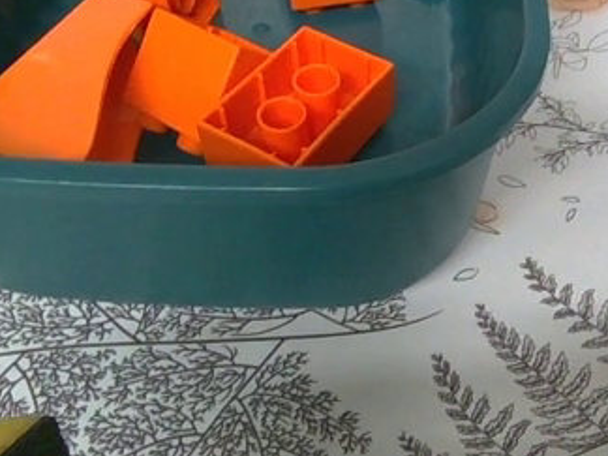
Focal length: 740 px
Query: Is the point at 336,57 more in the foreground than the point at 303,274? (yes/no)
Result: no
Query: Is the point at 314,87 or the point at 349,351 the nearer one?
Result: the point at 349,351
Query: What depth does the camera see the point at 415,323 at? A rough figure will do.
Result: 18 cm
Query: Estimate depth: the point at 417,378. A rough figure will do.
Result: 18 cm
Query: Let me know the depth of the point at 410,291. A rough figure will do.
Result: 19 cm
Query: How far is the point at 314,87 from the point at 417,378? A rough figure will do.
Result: 9 cm
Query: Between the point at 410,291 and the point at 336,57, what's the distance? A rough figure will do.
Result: 7 cm
